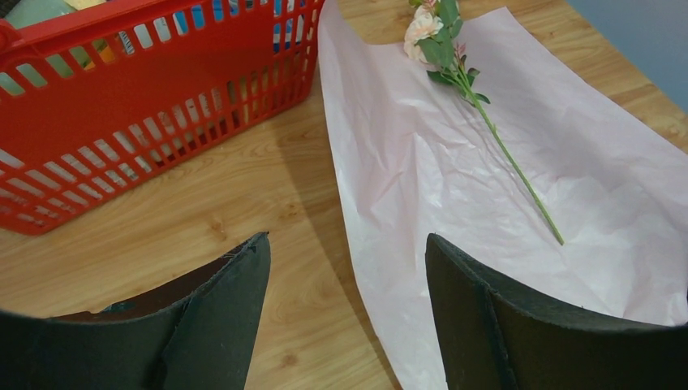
Depth comparison of point <351, 275> and point <543, 340>: the farther is point <351, 275>.
Of the two, point <93, 114> and point <569, 174>, the farther is point <569, 174>.
From the lens, point <198, 200> is about 43.0 centimeters away.
The estimated depth of point <613, 91> from the camera is 60.3 centimeters.
